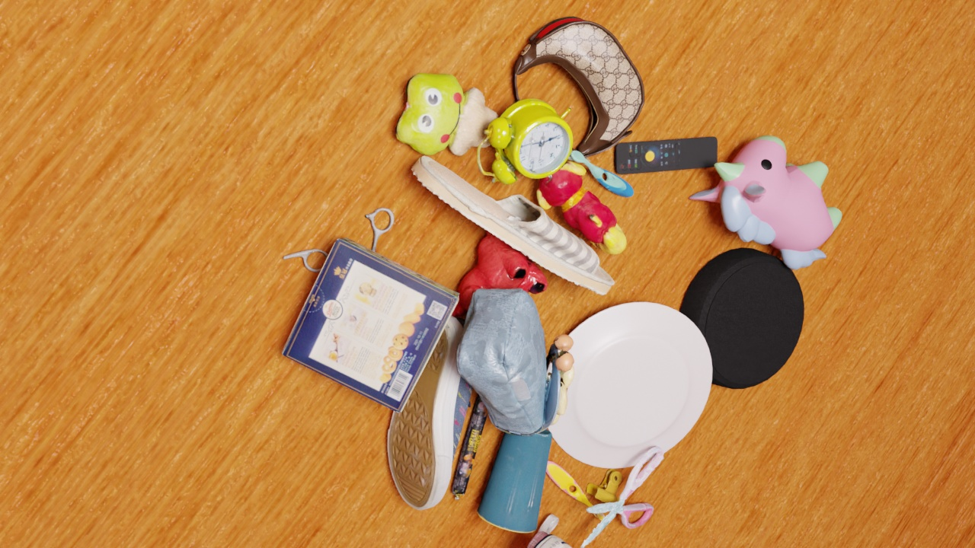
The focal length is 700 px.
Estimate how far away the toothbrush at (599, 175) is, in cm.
86.7
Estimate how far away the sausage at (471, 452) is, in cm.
87.7
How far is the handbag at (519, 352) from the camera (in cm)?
79.0
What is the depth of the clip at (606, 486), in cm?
96.9
